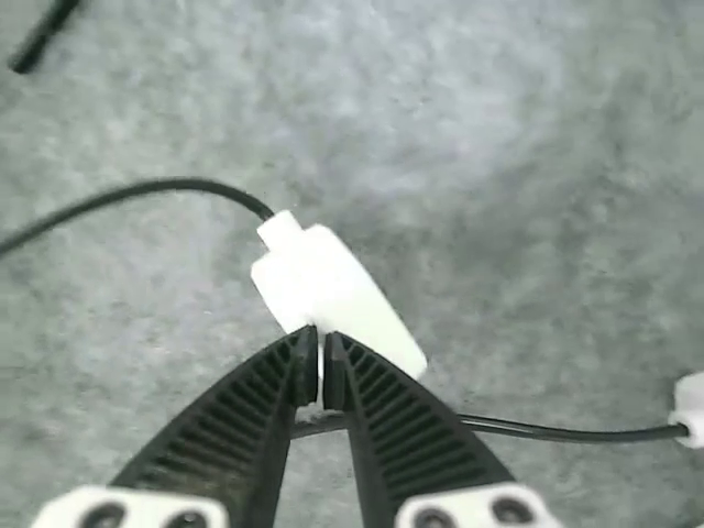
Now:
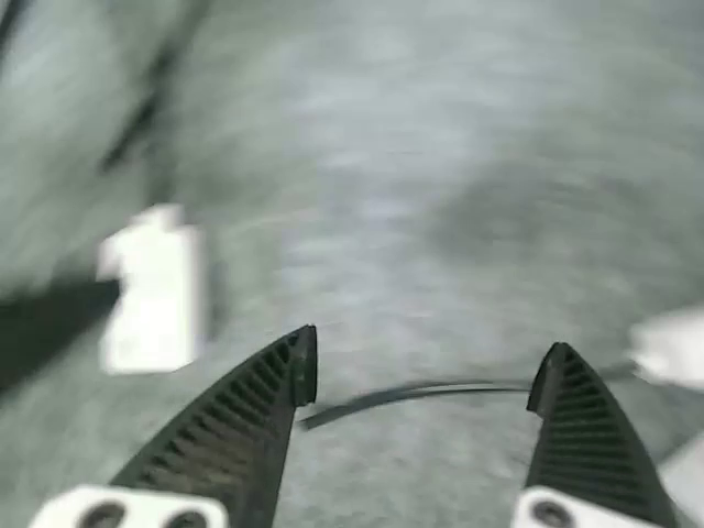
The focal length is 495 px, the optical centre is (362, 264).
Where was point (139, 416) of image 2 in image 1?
[39, 390]
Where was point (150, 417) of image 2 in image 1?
[53, 393]
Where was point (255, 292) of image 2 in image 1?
[217, 256]
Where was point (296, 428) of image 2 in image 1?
hidden
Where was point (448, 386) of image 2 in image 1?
hidden
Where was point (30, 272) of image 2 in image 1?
out of view
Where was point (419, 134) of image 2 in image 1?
[469, 87]
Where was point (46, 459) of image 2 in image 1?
out of view
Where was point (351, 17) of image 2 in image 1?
out of view
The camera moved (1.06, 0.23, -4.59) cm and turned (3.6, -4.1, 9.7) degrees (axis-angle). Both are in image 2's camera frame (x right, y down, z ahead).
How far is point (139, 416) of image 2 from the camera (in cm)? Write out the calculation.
Same point in image 1: (39, 390)
Lens distortion: small
With the camera's turn undone = (39, 390) rotated by (-3.6, 4.1, -9.7) degrees = (108, 467)
Shift in y = 467 - 416 = 51 px
Pixels from centre = 467 - 264 = 203 px
Depth = (focal length * move down - pixels from centre * move ahead) / shift = (495 * 0.23 - 203 * (-4.59)) / 51 = (113.85 - (-931.77)) / 51 = 1045.62 / 51 = 20.5 cm
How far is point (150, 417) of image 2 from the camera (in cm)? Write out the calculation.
Same point in image 1: (53, 393)
Lens distortion: small
With the camera's turn undone = (53, 393) rotated by (-3.6, 4.1, -9.7) degrees = (122, 468)
Shift in y = 468 - 417 = 51 px
Pixels from centre = 468 - 264 = 204 px
Depth = (focal length * move down - pixels from centre * move ahead) / shift = (495 * 0.23 - 204 * (-4.59)) / 51 = (113.85 - (-936.36)) / 51 = 1050.21 / 51 = 20.6 cm
